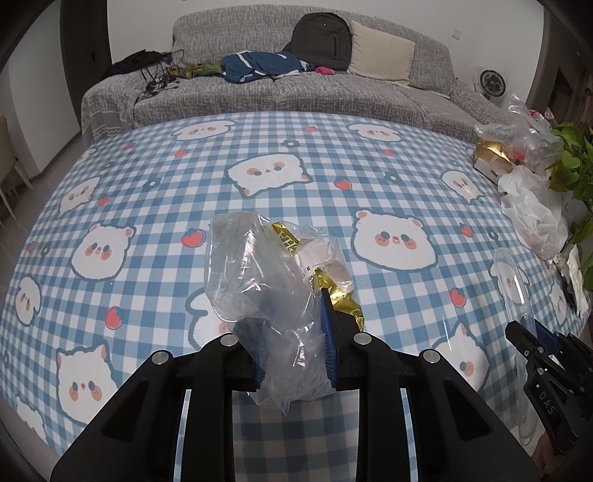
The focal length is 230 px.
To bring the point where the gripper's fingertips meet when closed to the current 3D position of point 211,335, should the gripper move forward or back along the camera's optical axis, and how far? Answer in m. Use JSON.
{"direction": "forward", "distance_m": 0.032}

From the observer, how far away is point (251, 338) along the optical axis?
0.073 meters

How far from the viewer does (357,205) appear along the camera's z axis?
0.260 metres

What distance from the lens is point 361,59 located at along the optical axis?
0.951 meters

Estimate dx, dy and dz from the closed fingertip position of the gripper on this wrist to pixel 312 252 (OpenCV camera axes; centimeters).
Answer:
(1.1, -2.9, 0.7)

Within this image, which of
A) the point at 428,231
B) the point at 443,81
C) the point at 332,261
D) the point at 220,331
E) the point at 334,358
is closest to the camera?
the point at 334,358

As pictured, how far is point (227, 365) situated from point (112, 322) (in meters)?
0.175

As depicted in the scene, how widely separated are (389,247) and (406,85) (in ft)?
4.608

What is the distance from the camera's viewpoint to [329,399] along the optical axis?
0.454 feet

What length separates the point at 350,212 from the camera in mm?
252

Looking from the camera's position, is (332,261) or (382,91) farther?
(382,91)

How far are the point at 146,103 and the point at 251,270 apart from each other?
40.38 inches

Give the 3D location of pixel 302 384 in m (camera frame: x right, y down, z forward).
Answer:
(0.003, 0.059, 0.082)

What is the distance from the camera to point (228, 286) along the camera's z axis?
3.14 inches

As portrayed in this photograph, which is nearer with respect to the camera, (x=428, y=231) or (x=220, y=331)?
(x=220, y=331)

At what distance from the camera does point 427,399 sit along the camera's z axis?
1.81 inches

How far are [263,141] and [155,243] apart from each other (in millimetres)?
232

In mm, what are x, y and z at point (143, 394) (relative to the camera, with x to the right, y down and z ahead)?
(-46, 46, 47)

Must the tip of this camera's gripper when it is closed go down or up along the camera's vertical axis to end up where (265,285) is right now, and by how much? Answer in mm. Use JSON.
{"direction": "up", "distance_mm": 20}

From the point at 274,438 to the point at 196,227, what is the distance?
0.209m

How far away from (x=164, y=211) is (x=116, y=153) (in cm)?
26.2

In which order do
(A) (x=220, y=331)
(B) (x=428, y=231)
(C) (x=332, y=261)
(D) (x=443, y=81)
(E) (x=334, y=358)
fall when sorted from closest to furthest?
(E) (x=334, y=358)
(C) (x=332, y=261)
(A) (x=220, y=331)
(B) (x=428, y=231)
(D) (x=443, y=81)

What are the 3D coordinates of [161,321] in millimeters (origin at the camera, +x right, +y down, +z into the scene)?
(-114, 67, 163)

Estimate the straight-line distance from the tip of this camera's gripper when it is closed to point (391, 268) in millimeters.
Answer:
126

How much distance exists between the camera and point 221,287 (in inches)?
3.17

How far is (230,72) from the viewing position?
0.740 meters

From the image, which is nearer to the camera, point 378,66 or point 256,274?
point 256,274
